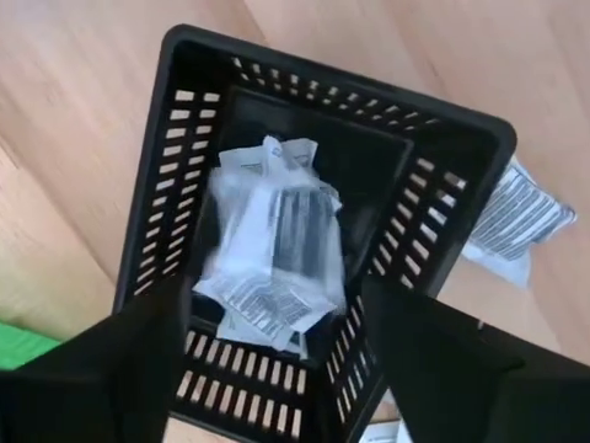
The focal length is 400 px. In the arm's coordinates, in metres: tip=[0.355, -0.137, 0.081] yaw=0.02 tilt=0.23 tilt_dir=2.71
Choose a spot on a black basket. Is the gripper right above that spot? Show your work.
Black basket: at (309, 234)
Spot straight below the gripper: (299, 233)
Gap right in the picture ≈ 0.004 m
Gap up in the picture ≈ -0.001 m
Picture right, in the arm's axes = (cos(yaw), sin(yaw)) = (cos(0.02), sin(0.02)) = (1.000, 0.020)
Picture up, in the arm's axes = (-sin(yaw), cos(yaw)) = (-0.020, 1.000)
Move = gap right · picture right + gap up · picture up = 0.004 · (1.000, 0.020) + (-0.001) · (-0.020, 1.000) = (0.004, -0.001) m
Goal = tip + move = (0.355, -0.137) + (0.004, -0.001) = (0.359, -0.138) m
Distance to move = √(0.004² + (-0.001)²) = 0.004 m
Lined up (within 0.02 m)? 0.004 < 0.02, so yes
